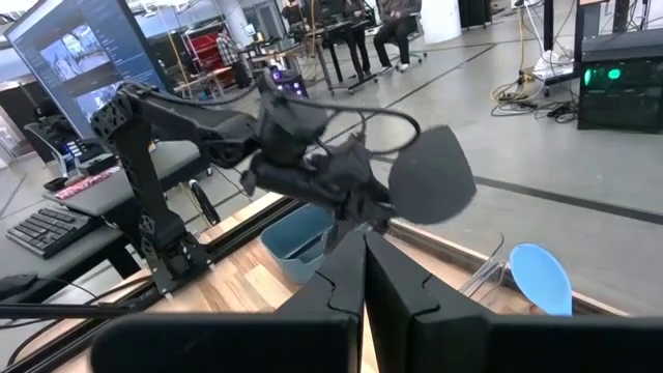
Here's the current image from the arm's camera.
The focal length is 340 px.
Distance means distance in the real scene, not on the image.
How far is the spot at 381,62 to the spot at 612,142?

approx. 3.87 m

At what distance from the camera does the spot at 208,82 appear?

approx. 5.81 m

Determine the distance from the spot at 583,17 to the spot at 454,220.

approx. 1.85 m

